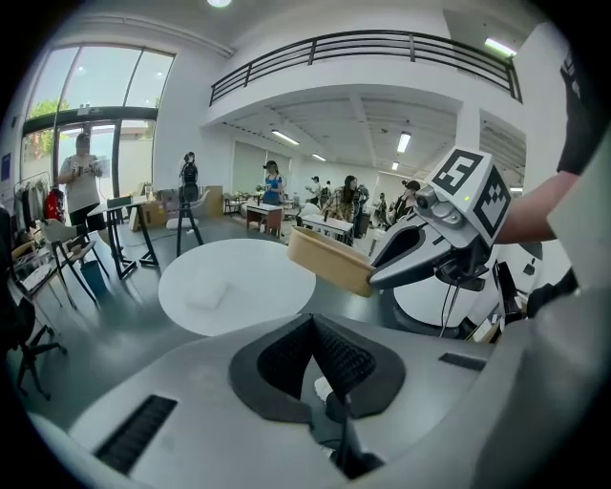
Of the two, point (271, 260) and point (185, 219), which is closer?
point (271, 260)

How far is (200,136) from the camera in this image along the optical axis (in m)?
2.87

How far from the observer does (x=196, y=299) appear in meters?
0.29

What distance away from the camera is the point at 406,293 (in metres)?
0.89

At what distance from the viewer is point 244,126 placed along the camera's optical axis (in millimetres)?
3595

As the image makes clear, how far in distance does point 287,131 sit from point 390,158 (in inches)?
145.68

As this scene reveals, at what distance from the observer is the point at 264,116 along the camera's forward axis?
9.200 feet

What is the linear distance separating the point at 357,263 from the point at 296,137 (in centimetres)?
530.0

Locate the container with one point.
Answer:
(329, 260)

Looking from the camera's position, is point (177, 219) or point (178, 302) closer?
point (178, 302)

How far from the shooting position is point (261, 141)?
4743 millimetres

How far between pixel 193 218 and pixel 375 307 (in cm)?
209.3

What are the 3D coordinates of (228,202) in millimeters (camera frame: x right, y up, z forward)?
(-2604, 1346, 4287)

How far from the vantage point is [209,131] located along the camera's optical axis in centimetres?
303.2

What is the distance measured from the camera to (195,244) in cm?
186.1

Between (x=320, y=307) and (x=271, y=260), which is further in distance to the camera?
(x=320, y=307)

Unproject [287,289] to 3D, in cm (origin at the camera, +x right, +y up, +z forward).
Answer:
(-5.6, -12.7, 38.6)

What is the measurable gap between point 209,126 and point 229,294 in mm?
5092
